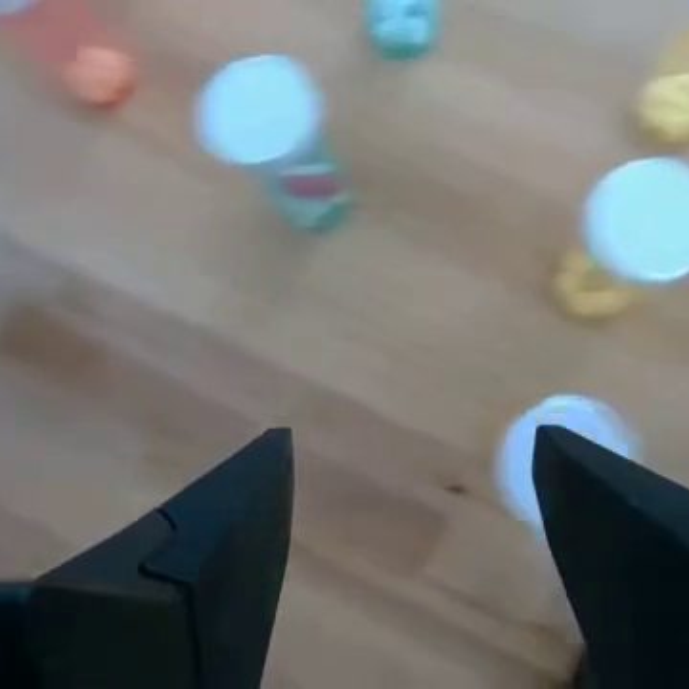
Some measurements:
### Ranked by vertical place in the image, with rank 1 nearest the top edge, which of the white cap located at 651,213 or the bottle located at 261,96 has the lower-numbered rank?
the bottle

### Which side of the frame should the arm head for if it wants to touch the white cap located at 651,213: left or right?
right

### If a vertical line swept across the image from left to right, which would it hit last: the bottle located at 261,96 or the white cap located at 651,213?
the white cap

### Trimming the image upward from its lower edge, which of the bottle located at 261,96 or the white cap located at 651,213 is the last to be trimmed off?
the bottle

